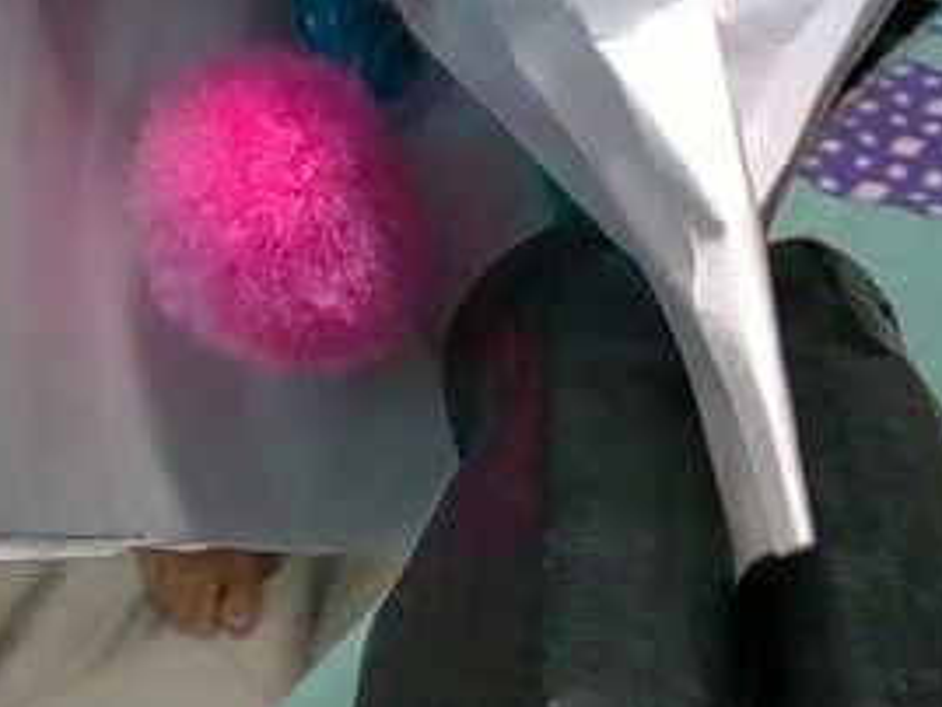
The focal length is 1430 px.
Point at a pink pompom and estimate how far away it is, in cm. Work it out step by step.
Position in the image: (278, 208)
Edges: (278, 47), (278, 369)
Span in pixels = 369 - 47 = 322 px
True span ≈ 2.3 cm
Depth = focal length · true span / span in pixels = 1430 · 2.3 / 322 = 10.2 cm
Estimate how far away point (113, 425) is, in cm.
10.2
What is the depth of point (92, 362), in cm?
10.1
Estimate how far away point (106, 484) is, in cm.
10.2
